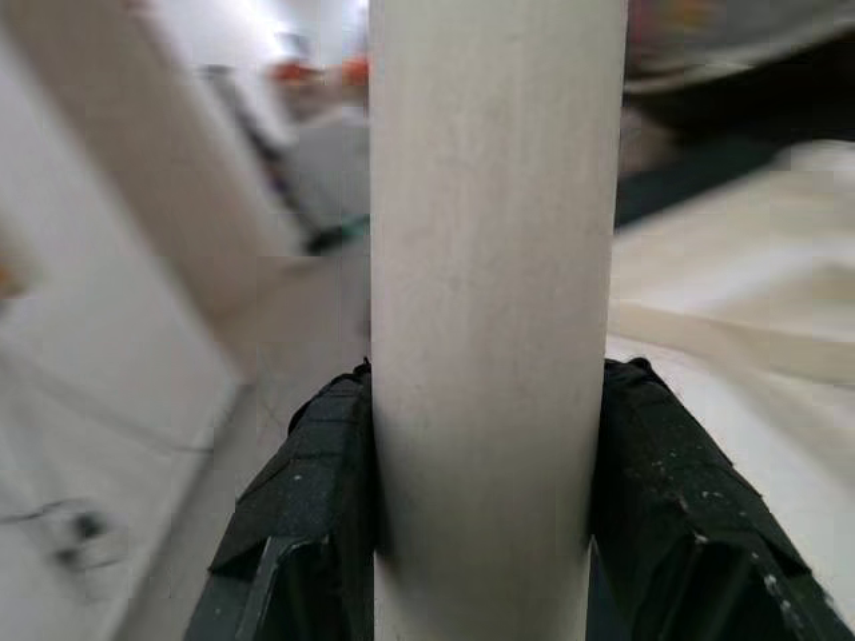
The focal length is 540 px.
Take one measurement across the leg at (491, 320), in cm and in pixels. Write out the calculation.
Physical size ≈ 3.1 cm
Edge pixels: (373, 320), (605, 320)
Size in pixels = 605 - 373 = 232 px
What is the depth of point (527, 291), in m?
0.065
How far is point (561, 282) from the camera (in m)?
0.066
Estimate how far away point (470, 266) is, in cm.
6.4
